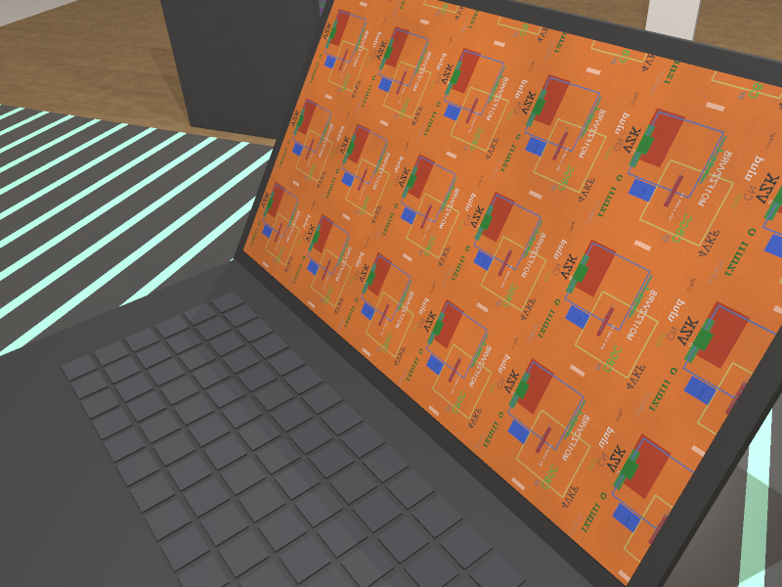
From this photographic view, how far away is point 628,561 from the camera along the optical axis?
0.267 m

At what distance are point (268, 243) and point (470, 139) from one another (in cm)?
17.2

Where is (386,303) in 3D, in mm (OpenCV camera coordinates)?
(-2, 6, 375)

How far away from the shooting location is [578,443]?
28.7cm

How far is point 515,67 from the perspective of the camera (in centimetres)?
33.1

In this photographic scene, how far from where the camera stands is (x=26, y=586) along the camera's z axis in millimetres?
291

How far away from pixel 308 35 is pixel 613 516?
2.284 meters

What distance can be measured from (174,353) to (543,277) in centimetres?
22.3

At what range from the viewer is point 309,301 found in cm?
42.3

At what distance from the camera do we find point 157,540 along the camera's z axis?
0.305 m

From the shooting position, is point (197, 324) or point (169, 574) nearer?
point (169, 574)

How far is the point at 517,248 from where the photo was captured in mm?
319

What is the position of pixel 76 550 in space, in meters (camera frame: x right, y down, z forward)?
(-0.138, 0.113, 0.304)

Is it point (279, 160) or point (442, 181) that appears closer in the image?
point (442, 181)

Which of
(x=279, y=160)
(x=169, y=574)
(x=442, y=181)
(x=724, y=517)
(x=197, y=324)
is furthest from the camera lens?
(x=279, y=160)

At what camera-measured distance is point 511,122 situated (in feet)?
1.079

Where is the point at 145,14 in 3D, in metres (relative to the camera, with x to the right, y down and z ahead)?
(-1.528, -1.734, 4.305)

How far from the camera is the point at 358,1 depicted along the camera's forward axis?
420 mm

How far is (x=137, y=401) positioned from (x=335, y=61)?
23.4 centimetres

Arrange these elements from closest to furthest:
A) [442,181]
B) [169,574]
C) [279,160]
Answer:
1. [169,574]
2. [442,181]
3. [279,160]

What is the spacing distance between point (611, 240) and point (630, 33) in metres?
0.088

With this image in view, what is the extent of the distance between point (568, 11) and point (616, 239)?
394.0cm
